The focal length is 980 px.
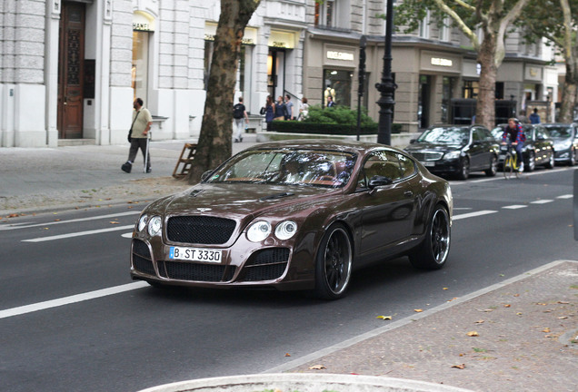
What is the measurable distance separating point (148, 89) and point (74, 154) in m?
8.99

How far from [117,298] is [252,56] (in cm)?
3393

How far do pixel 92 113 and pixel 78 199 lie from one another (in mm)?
14538

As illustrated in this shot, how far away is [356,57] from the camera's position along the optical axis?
49.8 metres

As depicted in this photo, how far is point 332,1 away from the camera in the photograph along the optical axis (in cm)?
4862

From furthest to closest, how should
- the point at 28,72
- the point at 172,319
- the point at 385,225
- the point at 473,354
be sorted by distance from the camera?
the point at 28,72 → the point at 385,225 → the point at 172,319 → the point at 473,354

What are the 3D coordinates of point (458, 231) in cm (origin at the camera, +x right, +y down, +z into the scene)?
(252, 53, 1459)

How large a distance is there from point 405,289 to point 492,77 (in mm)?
31597

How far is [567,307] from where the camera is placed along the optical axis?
8539 mm

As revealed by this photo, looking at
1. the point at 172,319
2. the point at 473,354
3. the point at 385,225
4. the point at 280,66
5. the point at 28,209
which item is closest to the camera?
the point at 473,354

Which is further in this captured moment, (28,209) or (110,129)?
(110,129)

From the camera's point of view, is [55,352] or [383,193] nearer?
[55,352]

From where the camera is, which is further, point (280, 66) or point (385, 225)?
point (280, 66)

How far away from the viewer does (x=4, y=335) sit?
286 inches

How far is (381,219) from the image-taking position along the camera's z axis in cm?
971

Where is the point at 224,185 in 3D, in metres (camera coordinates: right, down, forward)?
(-0.64, -0.10, 9.64)

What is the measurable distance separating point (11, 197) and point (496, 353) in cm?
1240

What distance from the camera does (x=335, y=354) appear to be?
661cm

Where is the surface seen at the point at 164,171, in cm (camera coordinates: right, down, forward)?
(-305, -61, 2405)

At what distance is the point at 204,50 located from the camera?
38219 millimetres

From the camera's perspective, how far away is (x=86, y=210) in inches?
662

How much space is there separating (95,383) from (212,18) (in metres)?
33.5

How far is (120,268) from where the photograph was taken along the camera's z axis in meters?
10.6
